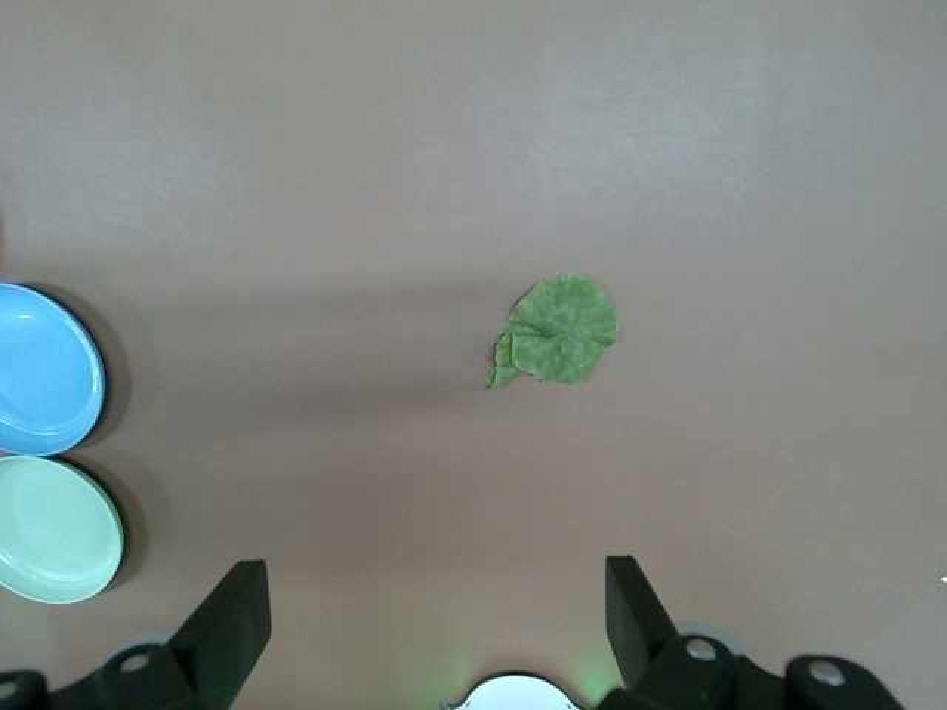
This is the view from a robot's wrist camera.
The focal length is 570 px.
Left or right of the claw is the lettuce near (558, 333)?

It's right for the lettuce near (558, 333).

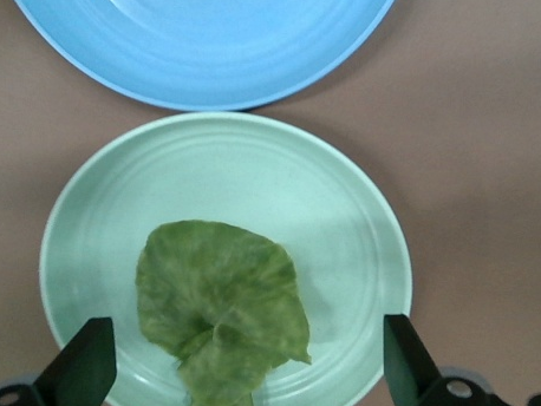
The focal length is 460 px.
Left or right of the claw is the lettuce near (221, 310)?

It's left for the lettuce near (221, 310).

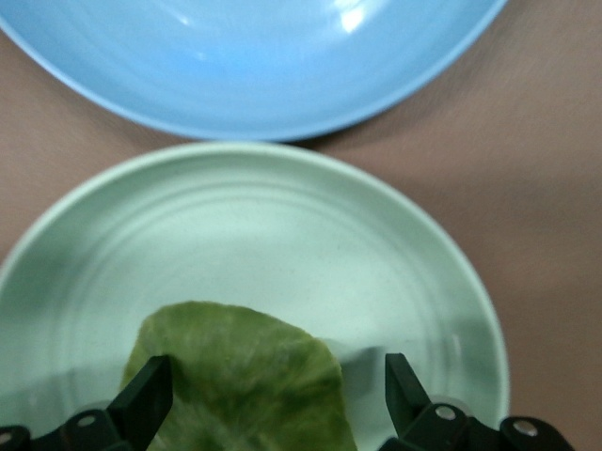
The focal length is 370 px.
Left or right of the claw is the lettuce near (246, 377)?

It's left for the lettuce near (246, 377).

